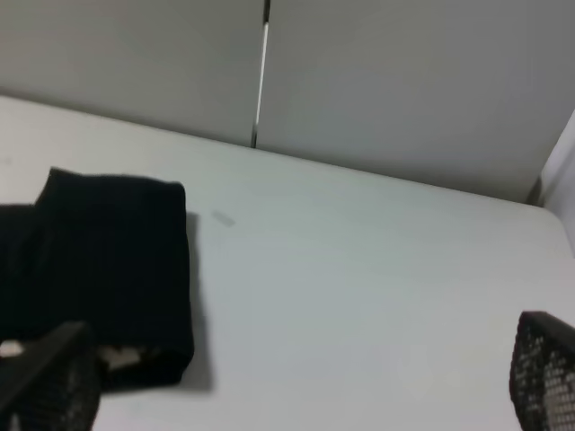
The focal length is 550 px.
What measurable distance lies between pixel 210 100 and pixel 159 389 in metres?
0.42

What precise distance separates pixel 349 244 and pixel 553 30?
33.8 cm

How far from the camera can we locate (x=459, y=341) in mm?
555

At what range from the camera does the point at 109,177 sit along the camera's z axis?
60.0cm

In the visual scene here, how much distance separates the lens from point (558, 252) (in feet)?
2.27

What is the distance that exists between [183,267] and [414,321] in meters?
0.24

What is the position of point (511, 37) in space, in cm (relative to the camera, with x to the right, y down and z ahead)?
(25.8, -20.8, 64.2)

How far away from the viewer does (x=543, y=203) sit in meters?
0.79

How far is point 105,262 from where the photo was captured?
509 millimetres

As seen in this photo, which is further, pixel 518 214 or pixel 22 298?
pixel 518 214

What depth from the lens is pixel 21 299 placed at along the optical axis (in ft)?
1.56

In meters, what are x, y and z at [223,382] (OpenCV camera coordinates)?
(-0.058, 0.146, 0.481)

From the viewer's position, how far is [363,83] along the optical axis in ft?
2.32

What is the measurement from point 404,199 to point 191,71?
0.33m

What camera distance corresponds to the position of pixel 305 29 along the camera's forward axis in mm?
673

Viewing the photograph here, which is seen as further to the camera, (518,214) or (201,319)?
(518,214)

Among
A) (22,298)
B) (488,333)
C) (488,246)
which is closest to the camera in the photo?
(22,298)

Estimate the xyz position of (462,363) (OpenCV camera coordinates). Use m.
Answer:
(0.167, 0.143, 0.534)

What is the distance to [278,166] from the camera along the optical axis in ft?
2.48

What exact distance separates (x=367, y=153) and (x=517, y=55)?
0.739 feet

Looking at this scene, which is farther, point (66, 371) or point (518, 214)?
point (518, 214)

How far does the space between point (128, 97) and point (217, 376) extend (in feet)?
1.50

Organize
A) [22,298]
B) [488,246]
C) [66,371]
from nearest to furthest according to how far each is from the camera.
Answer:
[66,371] → [22,298] → [488,246]
